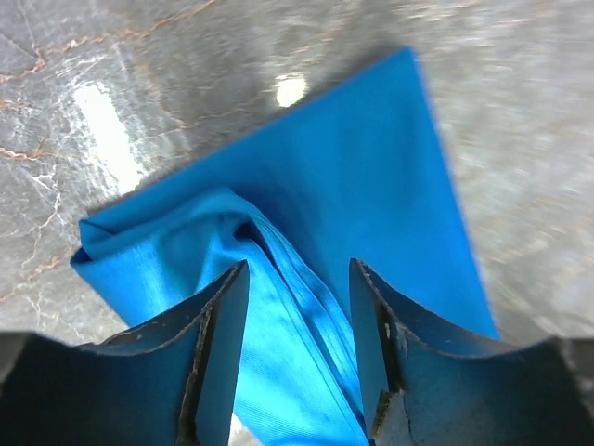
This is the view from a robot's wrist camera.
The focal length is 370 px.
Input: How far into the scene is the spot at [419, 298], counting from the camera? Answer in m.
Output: 0.217 m
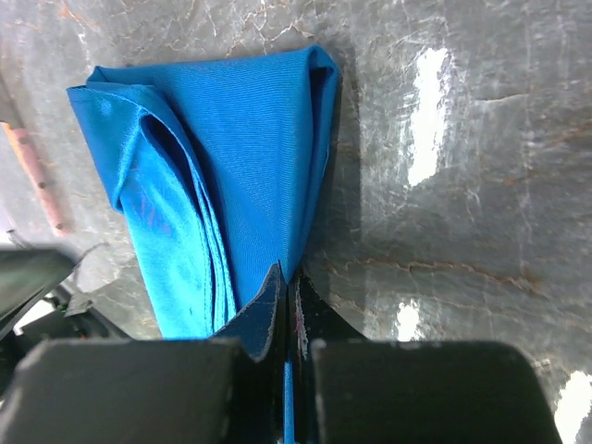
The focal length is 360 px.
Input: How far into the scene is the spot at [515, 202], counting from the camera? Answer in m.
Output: 0.093 m
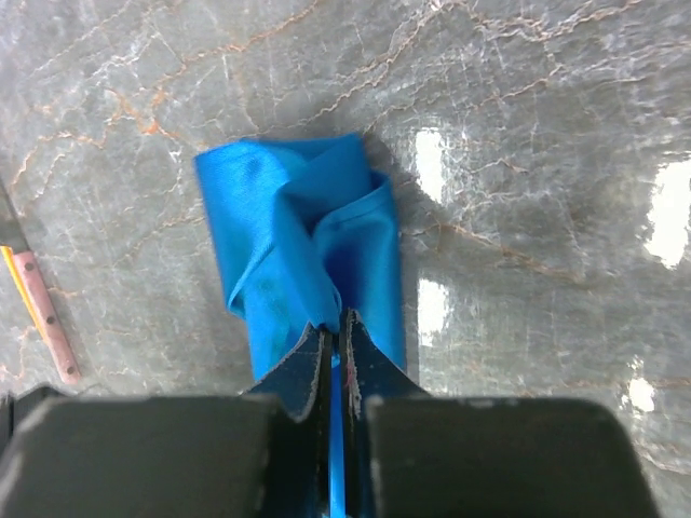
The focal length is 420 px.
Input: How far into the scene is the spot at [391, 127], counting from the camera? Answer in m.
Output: 0.154 m
